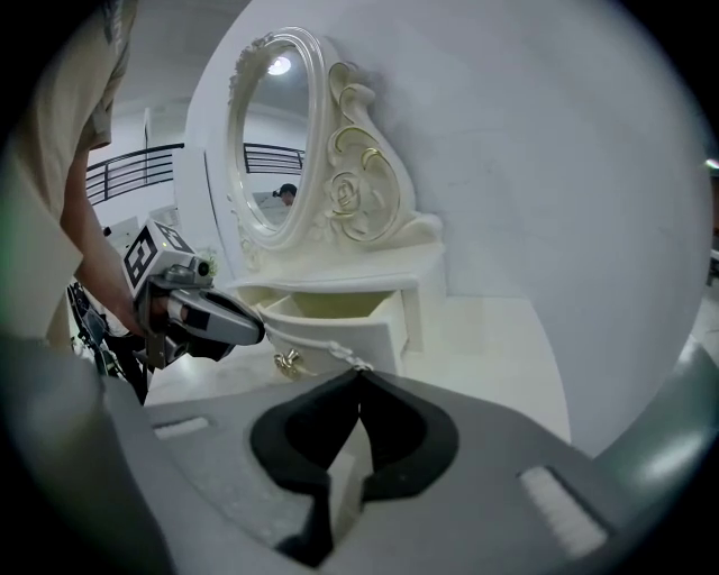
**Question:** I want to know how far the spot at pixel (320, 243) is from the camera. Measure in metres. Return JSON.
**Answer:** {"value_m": 0.337}

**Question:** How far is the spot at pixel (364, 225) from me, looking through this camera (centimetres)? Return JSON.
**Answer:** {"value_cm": 26.0}

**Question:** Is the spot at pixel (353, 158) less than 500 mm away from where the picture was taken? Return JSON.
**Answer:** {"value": true}

